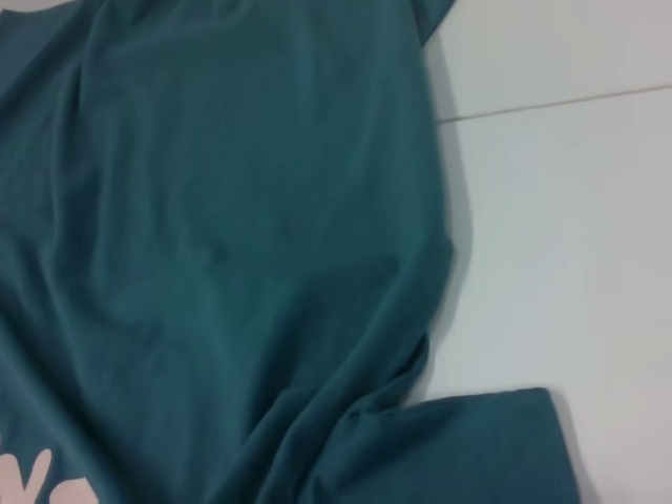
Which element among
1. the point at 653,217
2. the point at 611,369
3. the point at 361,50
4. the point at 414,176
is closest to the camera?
the point at 611,369

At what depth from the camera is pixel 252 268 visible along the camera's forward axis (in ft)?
1.03

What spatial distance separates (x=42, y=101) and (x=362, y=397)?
15.83 inches

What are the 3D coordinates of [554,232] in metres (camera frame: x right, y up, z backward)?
(0.090, 0.009, -0.269)

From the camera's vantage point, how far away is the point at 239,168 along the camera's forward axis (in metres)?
0.37

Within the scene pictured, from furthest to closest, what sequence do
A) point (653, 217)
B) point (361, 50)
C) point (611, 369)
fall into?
point (361, 50), point (653, 217), point (611, 369)

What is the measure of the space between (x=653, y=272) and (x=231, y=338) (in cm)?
17.6

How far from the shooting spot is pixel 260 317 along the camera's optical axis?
0.29 meters

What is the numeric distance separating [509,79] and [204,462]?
0.24 m

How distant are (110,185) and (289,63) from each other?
138 mm

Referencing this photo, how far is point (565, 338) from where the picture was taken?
9.40 inches

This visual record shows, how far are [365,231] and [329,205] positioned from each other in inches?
1.23

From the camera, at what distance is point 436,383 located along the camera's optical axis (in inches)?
9.61

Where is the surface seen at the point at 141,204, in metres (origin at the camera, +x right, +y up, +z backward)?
(-0.119, 0.030, -0.380)

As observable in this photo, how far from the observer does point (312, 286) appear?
292mm

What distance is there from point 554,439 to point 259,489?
104 mm

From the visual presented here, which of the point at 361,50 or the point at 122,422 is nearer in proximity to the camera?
the point at 122,422

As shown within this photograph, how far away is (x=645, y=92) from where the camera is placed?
0.986ft

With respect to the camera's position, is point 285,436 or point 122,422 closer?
point 285,436

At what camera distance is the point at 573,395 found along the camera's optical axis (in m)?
0.23

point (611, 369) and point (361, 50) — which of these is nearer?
point (611, 369)

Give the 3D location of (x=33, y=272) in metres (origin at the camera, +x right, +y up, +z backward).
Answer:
(-0.179, -0.010, -0.373)

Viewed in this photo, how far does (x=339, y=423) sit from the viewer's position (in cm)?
23.3
